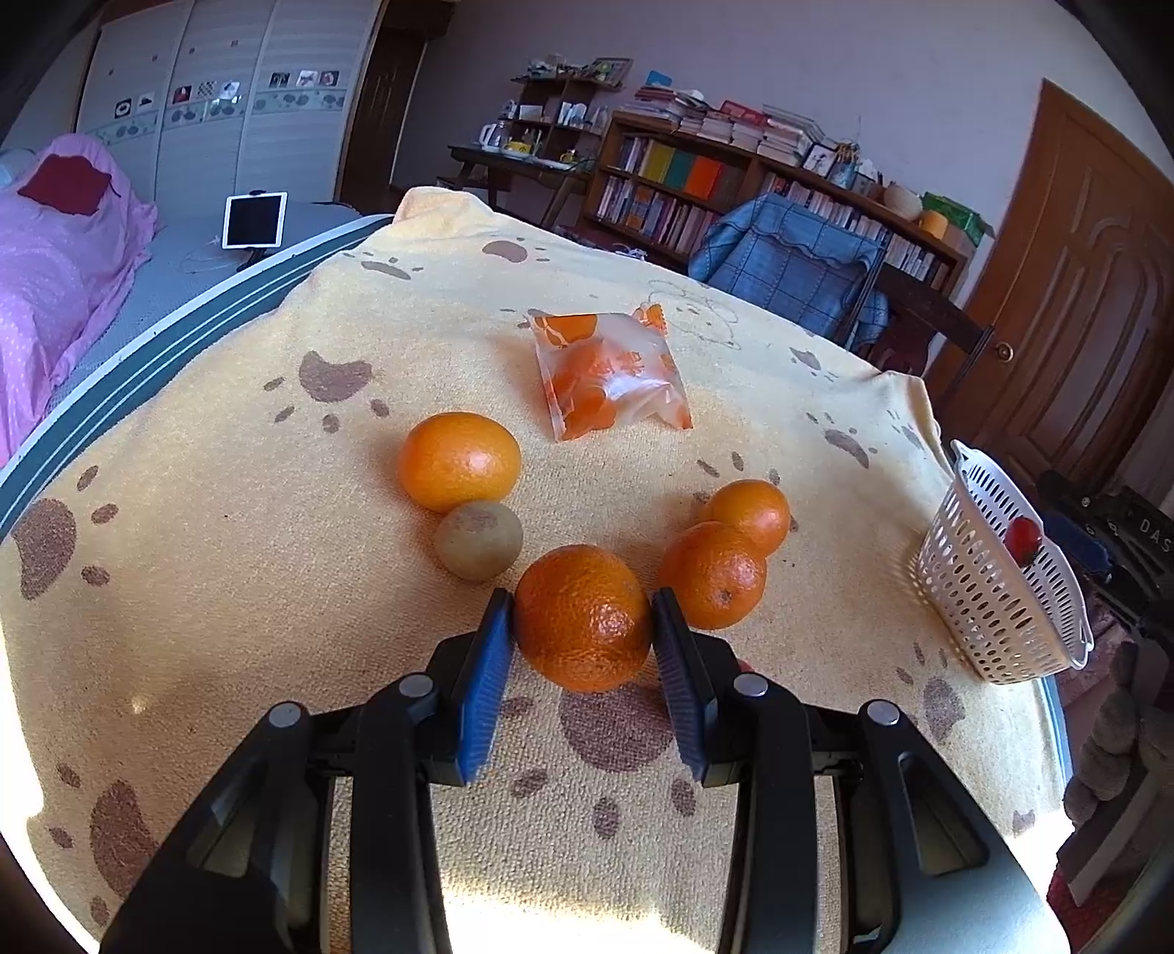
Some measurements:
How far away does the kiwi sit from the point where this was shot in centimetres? approximately 14.0cm
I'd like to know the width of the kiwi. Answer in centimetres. approximately 3.0cm
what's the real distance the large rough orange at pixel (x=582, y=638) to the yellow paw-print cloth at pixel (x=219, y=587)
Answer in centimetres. approximately 12.3cm
